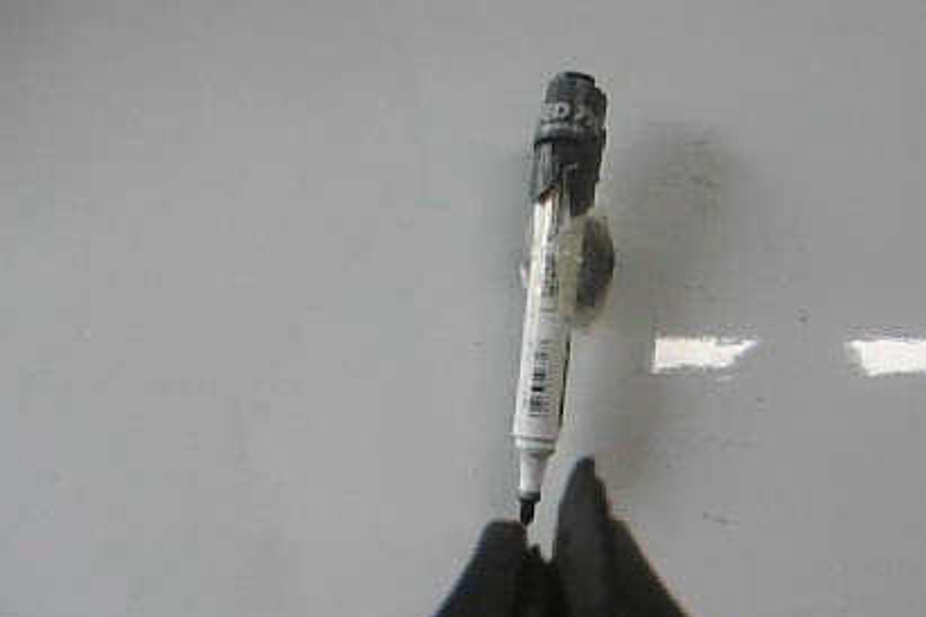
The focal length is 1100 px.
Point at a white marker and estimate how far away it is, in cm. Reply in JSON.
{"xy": [553, 338], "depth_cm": 31.9}
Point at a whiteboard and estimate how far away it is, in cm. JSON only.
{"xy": [179, 262], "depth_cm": 35.8}
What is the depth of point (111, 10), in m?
0.369
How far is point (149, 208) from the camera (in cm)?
36.0
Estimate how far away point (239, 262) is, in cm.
35.7
